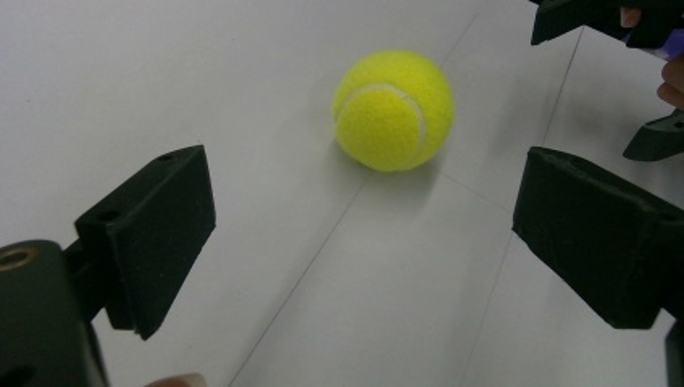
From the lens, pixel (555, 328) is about 0.188 m away.
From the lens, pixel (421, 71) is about 0.172 m away.
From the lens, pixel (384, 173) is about 0.218 m away.
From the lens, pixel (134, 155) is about 0.194 m away.
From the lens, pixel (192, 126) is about 0.210 m away.
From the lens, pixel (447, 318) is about 0.181 m away.
